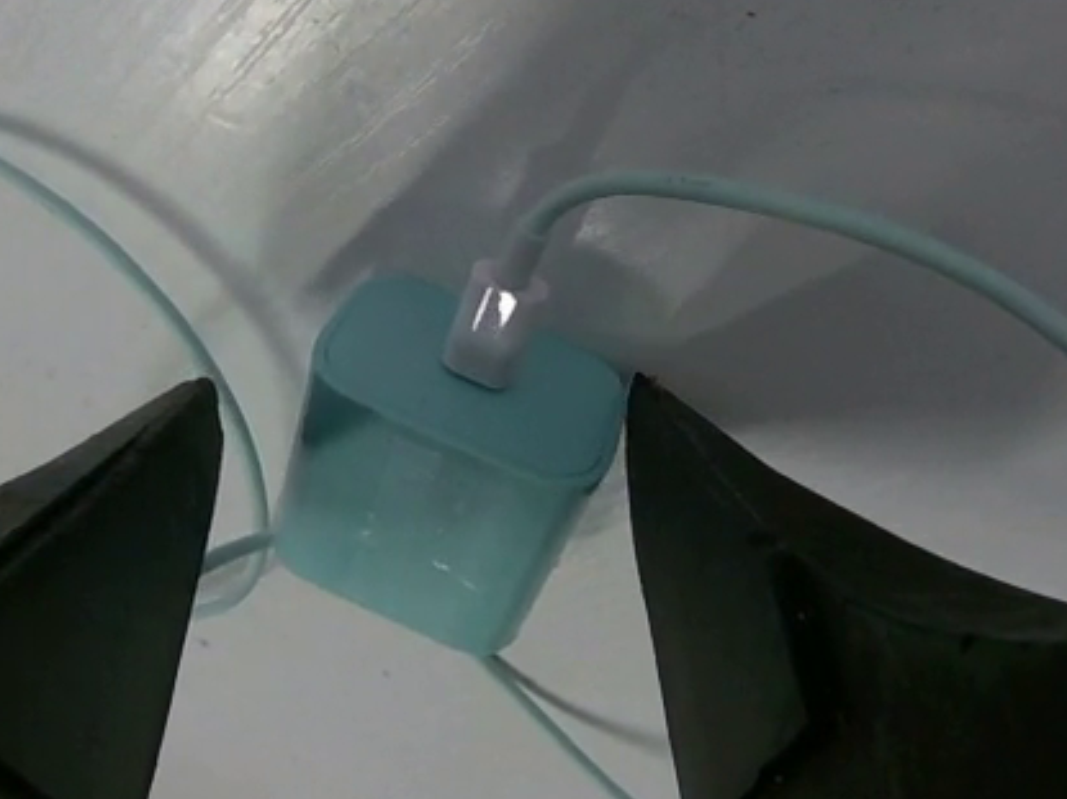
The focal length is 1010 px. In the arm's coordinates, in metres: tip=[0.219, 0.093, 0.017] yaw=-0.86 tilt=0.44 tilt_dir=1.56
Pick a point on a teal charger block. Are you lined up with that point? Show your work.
Teal charger block: pixel (438, 489)
Spot straight below the gripper: (419, 410)
Gap right in the picture ~ 0.009 m
Gap up in the picture ~ 0.001 m
Picture right, in the arm's axes = (cos(yaw), sin(yaw)) = (cos(-0.86), sin(-0.86)) = (0.652, -0.758)
Picture up, in the arm's axes = (-sin(yaw), cos(yaw)) = (0.758, 0.652)
Move = gap right * picture right + gap up * picture up = 0.009 * (0.652, -0.758) + 0.001 * (0.758, 0.652) = (0.007, -0.006) m
Target = tip + move = (0.219, 0.093) + (0.007, -0.006) = (0.226, 0.087) m
Length of the move = sqrt(0.007**2 + (-0.006)**2) = 0.009 m
Lined up (within 0.02 m)? 0.009 < 0.02, so yes
